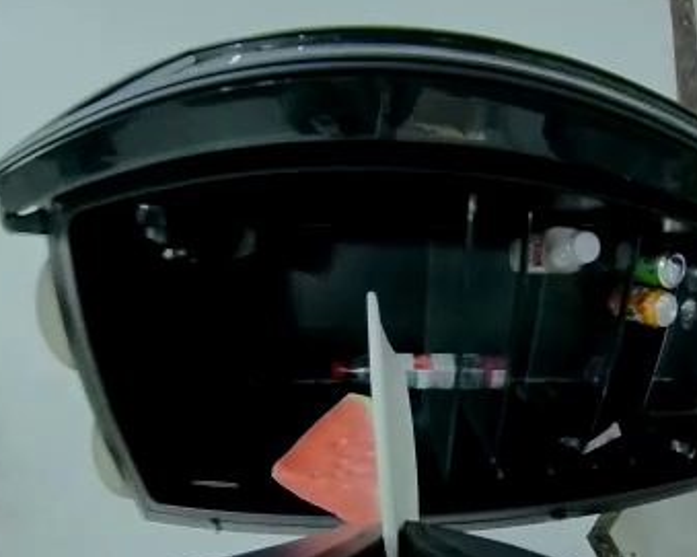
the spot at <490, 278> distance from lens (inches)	20
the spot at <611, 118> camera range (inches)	6
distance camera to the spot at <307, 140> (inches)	8
